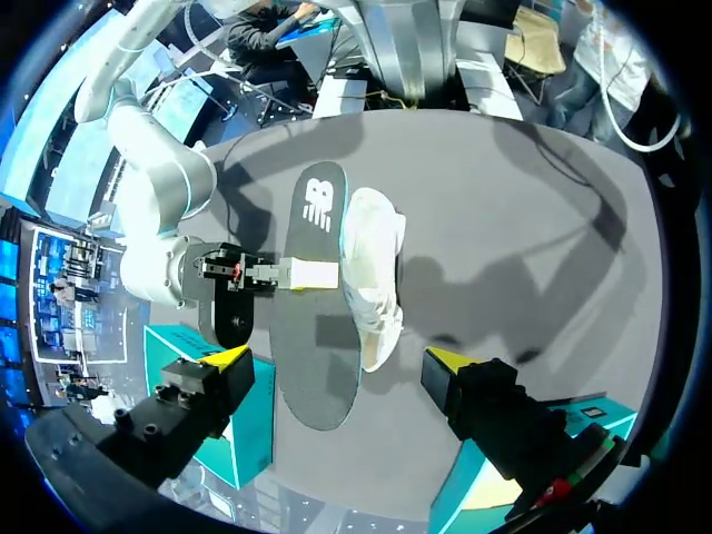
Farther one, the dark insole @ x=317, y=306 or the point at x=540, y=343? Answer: point at x=540, y=343
